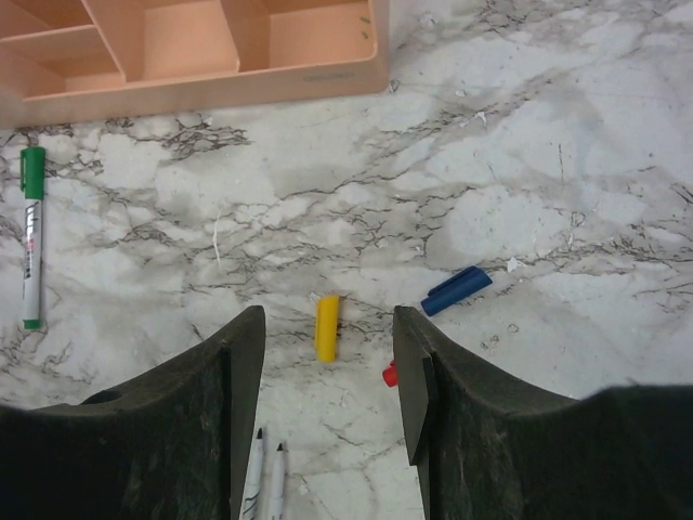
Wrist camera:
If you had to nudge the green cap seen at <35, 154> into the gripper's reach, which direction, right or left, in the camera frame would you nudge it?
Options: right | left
right
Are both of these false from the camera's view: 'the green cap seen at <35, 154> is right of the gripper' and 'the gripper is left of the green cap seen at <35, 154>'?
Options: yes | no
yes
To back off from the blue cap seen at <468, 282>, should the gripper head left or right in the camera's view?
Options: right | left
left
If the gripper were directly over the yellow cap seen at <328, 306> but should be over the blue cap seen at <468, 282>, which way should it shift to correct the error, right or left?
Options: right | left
right
